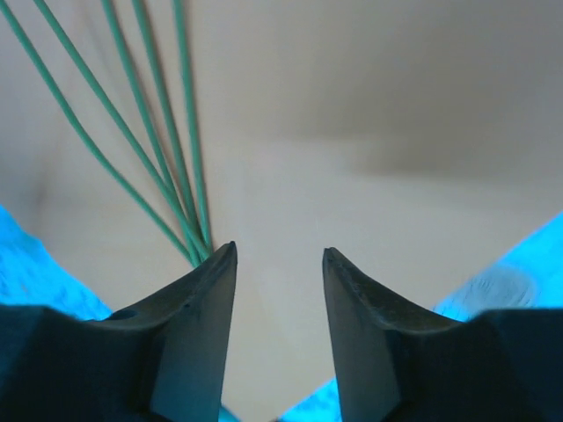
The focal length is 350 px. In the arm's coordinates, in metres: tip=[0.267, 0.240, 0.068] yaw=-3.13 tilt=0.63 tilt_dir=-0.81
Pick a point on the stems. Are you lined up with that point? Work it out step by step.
Stems: pixel (191, 209)
Spot straight below the gripper: (324, 206)
Offset right in the picture ~ -0.093 m
Offset up in the picture ~ -0.019 m
Picture right, in the arm's axes = (cos(yaw), sin(yaw)) = (cos(-3.13), sin(-3.13)) = (-1.000, -0.012)
Picture up, in the arm's axes = (-sin(yaw), cos(yaw)) = (0.012, -1.000)
Move = offset right * picture right + offset up * picture up = -0.093 * (-1.000, -0.012) + (-0.019) * (0.012, -1.000) = (0.093, 0.020) m
Target = tip + move = (0.267, 0.240) + (0.093, 0.020) = (0.360, 0.260) m
Distance to move = sqrt(0.093**2 + 0.020**2) = 0.095 m
Lined up (within 0.02 m)? 0.095 >= 0.02, so no
